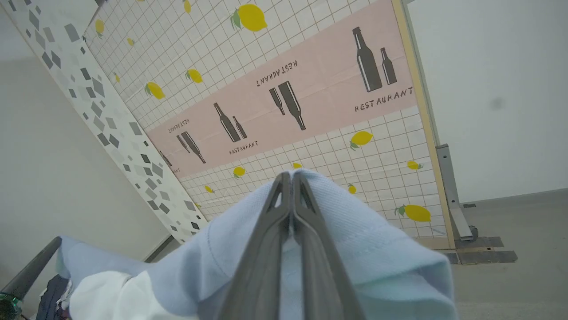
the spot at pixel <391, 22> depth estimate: 580 mm.
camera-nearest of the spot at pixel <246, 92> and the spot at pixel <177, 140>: The spot at pixel <246, 92>.
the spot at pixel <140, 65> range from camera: 980 mm.
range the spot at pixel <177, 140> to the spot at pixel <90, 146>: 1091 mm.
